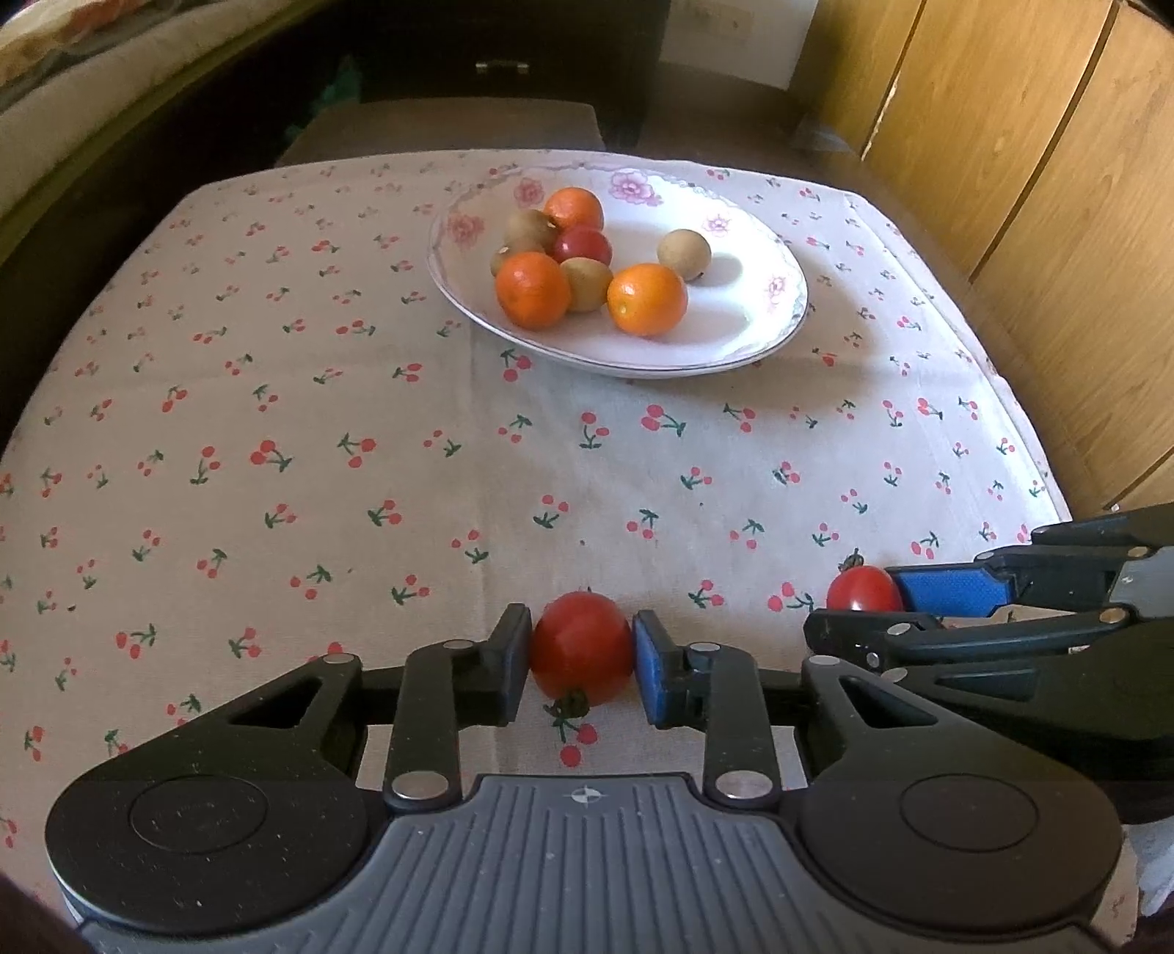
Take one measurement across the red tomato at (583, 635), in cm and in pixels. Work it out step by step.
Physical span ~ 2.8 cm
Opposite edges: (577, 693), (589, 592)
Apparent span = sqrt((589 - 577)**2 + (693 - 592)**2) = 102 px
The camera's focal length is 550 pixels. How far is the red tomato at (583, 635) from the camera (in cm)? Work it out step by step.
Distance from the camera = focal length * physical span / apparent span = 550 * 2.8 / 102 = 15.1 cm
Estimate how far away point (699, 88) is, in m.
1.078
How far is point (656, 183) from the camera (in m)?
0.293
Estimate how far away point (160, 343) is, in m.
0.214
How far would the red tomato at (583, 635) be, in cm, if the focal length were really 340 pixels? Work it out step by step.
Distance from the camera = focal length * physical span / apparent span = 340 * 2.8 / 102 = 9.3 cm
